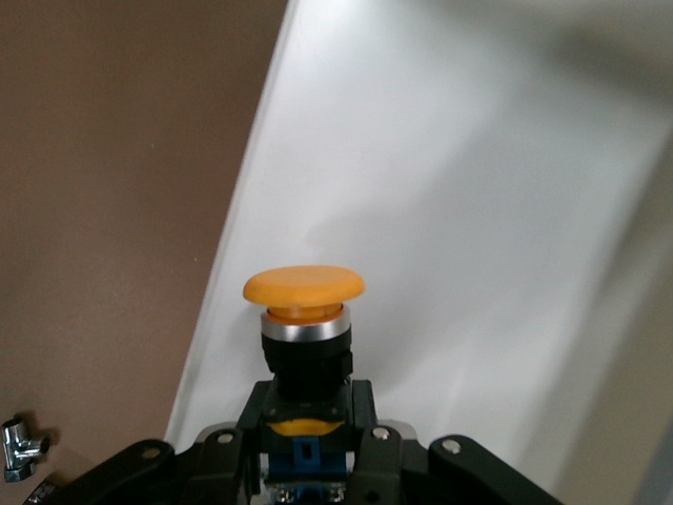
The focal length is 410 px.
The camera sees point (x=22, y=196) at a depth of 36 cm.
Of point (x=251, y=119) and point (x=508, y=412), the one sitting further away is point (x=251, y=119).
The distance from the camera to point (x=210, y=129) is 36 cm.
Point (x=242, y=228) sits 19 cm from the camera.
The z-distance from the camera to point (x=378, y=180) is 20 cm.
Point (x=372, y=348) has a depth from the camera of 21 cm.
